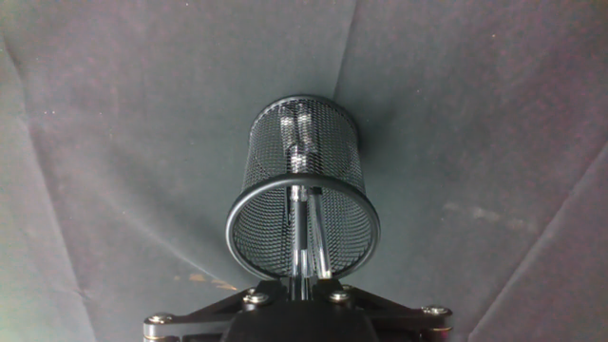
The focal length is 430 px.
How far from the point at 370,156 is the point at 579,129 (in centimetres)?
15.1

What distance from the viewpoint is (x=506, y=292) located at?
42.8 centimetres

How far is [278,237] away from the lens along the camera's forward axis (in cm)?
26.0

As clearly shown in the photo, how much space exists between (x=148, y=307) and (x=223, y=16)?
1.047 feet

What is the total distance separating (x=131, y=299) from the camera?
17.27 inches

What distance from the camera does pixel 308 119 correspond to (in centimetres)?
26.0

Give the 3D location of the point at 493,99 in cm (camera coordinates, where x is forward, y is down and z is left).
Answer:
(30.0, -4.7, -13.0)

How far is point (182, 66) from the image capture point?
0.286 metres

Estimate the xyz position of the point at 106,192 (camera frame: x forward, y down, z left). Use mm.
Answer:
(352, 21, 163)

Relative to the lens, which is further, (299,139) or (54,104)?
(54,104)

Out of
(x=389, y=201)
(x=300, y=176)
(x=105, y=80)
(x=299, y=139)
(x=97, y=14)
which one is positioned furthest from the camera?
(x=389, y=201)

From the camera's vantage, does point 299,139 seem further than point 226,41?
No

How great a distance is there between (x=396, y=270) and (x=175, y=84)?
0.857 ft

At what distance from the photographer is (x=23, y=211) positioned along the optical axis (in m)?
0.365

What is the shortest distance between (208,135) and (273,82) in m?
0.066

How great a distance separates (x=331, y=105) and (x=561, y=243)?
0.254m

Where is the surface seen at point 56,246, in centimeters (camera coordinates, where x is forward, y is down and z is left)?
(39.2, 7.2, 22.7)

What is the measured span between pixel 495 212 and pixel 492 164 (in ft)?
0.172

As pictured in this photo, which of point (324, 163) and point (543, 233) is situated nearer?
point (324, 163)

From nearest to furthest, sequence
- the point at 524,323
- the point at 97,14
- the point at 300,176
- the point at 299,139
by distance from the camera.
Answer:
the point at 300,176 < the point at 299,139 < the point at 97,14 < the point at 524,323

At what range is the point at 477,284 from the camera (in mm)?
421

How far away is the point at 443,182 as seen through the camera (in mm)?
345

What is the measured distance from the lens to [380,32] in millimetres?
272
